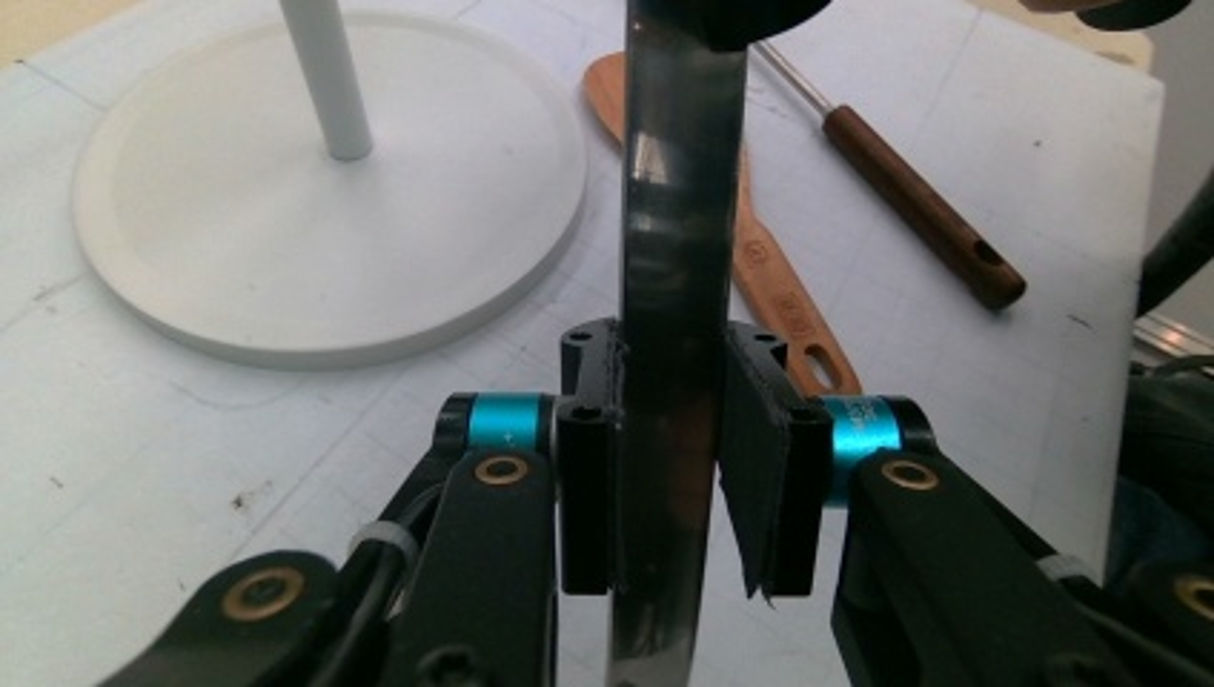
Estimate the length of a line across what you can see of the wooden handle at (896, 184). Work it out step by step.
True span ≈ 12.4 cm
Edges: (828, 116), (1012, 300)
Span in the image = √((1012 - 828)² + (300 - 116)²) = 260 px
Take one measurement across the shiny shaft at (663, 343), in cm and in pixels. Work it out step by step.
True span ≈ 1.4 cm
Edges: (624, 342), (721, 345)
Span in the image = √((721 - 624)² + (345 - 342)²) = 97 px
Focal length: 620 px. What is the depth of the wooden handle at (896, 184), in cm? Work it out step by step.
Depth = focal length · true span / span in the image = 620 · 12.4 / 260 = 29.6 cm
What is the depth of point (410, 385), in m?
0.226
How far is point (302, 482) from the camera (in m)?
0.204
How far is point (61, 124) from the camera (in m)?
0.273
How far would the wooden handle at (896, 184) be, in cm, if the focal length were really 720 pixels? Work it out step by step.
Depth = focal length · true span / span in the image = 720 · 12.4 / 260 = 34.3 cm
